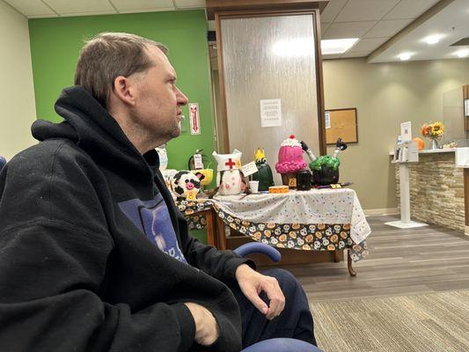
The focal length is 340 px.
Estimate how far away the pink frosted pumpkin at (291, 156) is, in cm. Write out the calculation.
Opposite edges: (292, 134), (291, 173)
True size ≈ 32.4 cm
Size in the image = √((292 − 291)² + (173 − 134)²) = 39 px
Depth = focal length × true size / size in the image = 340 × 32.4 / 39 = 282.5 cm
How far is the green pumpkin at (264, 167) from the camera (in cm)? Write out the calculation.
Opposite edges: (259, 148), (264, 191)
True size ≈ 36.8 cm
Size in the image = √((264 − 259)² + (191 − 148)²) = 43 px
Depth = focal length × true size / size in the image = 340 × 36.8 / 43 = 291.0 cm
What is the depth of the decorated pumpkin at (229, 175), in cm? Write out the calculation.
Opposite edges: (234, 149), (239, 194)
True size ≈ 35.3 cm
Size in the image = √((239 − 234)² + (194 − 149)²) = 45 px
Depth = focal length × true size / size in the image = 340 × 35.3 / 45 = 266.7 cm
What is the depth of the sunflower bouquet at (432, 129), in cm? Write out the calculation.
Opposite edges: (421, 130), (444, 130)
True size ≈ 33.0 cm
Size in the image = 444 − 421 = 23 px
Depth = focal length × true size / size in the image = 340 × 33.0 / 23 = 487.8 cm
